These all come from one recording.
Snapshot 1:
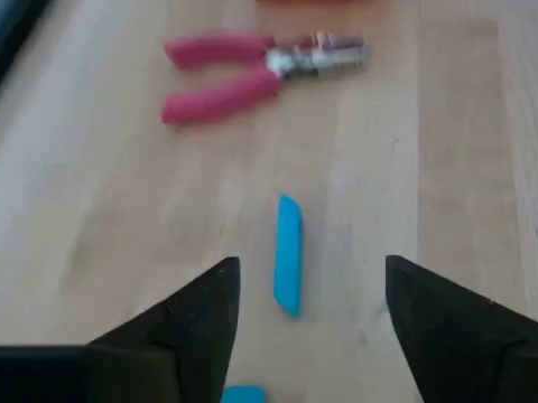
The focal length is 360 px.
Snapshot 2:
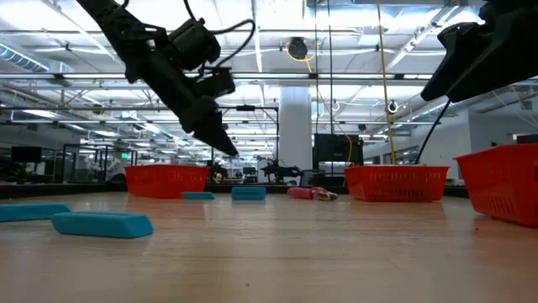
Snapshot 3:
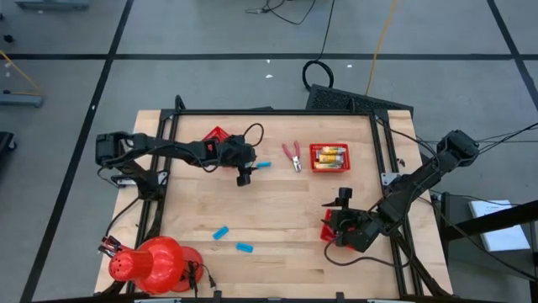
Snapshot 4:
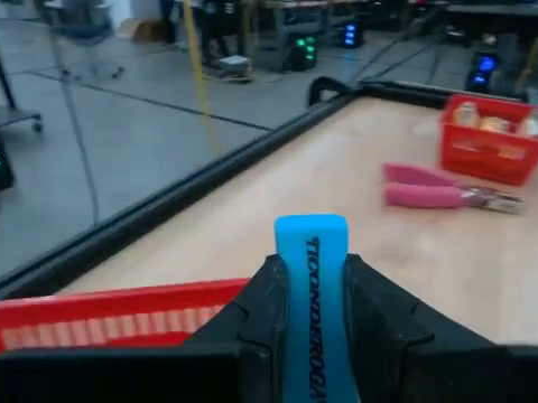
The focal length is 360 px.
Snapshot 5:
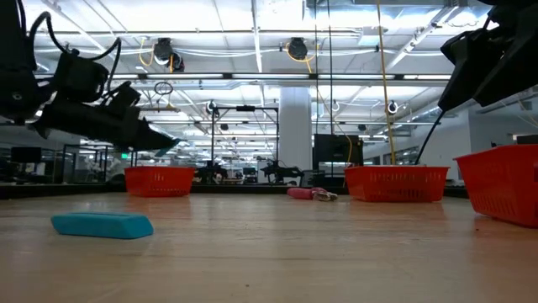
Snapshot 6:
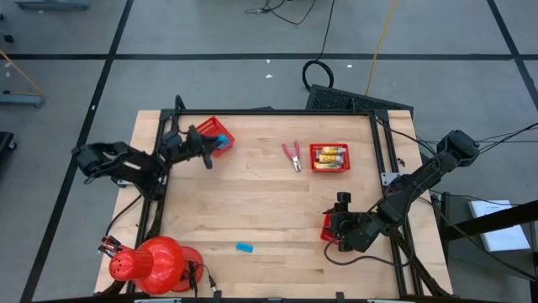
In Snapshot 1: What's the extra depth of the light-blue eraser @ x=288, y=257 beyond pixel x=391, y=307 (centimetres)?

I'd say 7.5 cm.

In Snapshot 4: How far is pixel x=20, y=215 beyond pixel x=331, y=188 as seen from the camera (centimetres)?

Pixel x=20, y=215 is 144.0 cm farther back.

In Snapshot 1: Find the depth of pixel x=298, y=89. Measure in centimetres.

It's roughly 22.9 cm from the lens.

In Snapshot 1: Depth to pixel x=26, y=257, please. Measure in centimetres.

Roughly 20.7 cm from the viewpoint.

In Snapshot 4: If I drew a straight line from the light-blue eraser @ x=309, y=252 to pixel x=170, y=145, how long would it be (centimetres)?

Best guess: 264.2 cm.

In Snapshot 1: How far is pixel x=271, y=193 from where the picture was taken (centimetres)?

That's 20.0 cm.

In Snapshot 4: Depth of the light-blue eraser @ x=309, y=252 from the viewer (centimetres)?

Roughly 9.6 cm.

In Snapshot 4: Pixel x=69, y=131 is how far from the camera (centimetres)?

Roughly 280.3 cm.

